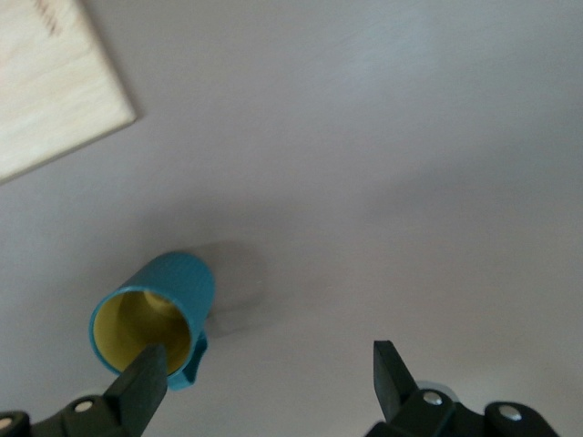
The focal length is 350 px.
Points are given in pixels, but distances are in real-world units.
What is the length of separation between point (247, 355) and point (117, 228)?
18.6 cm

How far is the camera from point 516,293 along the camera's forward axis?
360mm

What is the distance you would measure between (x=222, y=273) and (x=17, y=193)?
0.21 m

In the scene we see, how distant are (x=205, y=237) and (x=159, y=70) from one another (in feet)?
0.52

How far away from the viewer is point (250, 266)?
1.157 ft

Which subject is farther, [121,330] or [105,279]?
[105,279]

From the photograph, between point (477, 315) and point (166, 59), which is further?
point (477, 315)

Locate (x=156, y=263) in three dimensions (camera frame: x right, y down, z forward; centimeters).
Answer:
(-12.4, 3.9, 31.8)

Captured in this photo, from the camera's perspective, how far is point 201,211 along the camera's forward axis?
1.117 feet

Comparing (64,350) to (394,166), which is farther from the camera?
(64,350)

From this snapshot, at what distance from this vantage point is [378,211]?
0.34m

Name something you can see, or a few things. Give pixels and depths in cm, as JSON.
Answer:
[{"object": "cup", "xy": [155, 319], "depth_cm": 34.2}]

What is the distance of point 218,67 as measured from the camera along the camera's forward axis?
1.029 feet

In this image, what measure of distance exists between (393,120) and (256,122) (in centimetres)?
12.6

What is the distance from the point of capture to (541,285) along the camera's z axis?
1.175 ft

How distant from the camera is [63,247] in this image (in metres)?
0.34

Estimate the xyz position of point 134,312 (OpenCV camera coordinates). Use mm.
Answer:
(-150, 87, 330)

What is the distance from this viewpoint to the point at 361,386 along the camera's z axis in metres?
0.38
